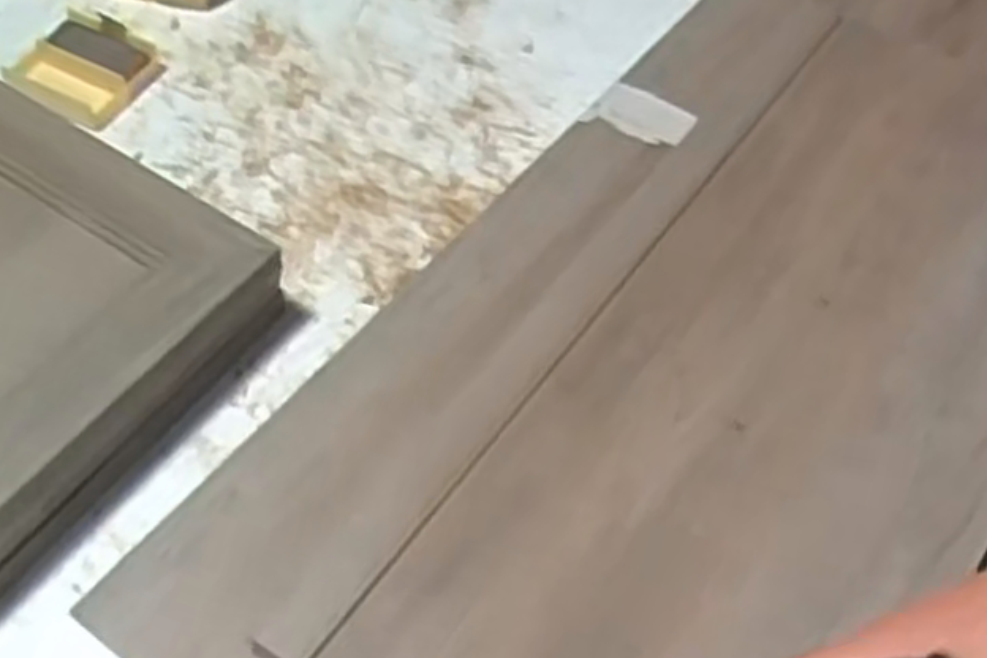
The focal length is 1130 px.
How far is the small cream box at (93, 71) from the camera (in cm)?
68.4
